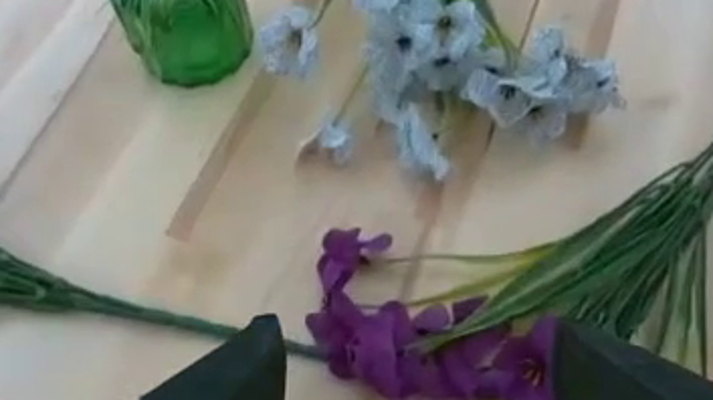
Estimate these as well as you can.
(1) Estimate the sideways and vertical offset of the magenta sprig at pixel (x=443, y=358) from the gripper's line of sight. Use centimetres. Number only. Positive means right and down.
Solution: +2.2, +8.1
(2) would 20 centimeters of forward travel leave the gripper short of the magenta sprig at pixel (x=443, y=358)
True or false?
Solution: False
